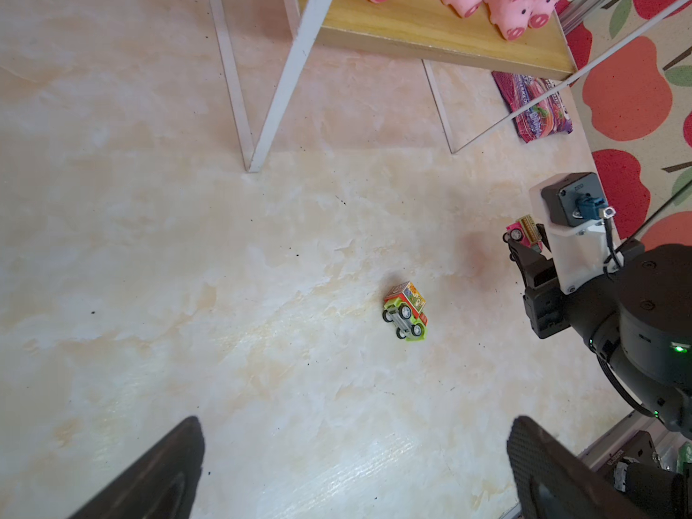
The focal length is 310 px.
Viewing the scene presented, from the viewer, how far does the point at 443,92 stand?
0.455 m

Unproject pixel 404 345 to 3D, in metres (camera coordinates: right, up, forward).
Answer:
(0.063, -0.086, 0.338)

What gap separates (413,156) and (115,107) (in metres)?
0.311

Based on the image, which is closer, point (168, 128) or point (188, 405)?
point (188, 405)

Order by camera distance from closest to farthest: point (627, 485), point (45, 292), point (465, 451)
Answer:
point (45, 292)
point (465, 451)
point (627, 485)

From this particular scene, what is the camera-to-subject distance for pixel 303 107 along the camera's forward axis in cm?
34.6

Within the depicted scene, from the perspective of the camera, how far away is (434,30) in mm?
213

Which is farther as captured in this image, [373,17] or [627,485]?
[627,485]

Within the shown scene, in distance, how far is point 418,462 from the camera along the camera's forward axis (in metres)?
0.316

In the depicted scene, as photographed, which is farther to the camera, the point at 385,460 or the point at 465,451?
the point at 465,451

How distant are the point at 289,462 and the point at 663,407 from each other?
273 millimetres

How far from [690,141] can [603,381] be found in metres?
0.439

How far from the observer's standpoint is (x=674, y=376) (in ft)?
0.572

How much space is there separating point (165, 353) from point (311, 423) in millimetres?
131

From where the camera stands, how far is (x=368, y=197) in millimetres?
358

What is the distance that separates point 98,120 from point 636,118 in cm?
86.5

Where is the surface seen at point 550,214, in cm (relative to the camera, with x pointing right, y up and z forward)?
(16.5, 3.4, 24.6)

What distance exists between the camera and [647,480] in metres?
0.399

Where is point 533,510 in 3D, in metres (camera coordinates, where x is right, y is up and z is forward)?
(0.050, -0.062, 0.083)

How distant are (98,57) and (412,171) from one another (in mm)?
324

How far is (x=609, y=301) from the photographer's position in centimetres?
24.6

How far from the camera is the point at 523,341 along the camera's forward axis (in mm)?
417

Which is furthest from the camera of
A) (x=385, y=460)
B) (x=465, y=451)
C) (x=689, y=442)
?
(x=689, y=442)
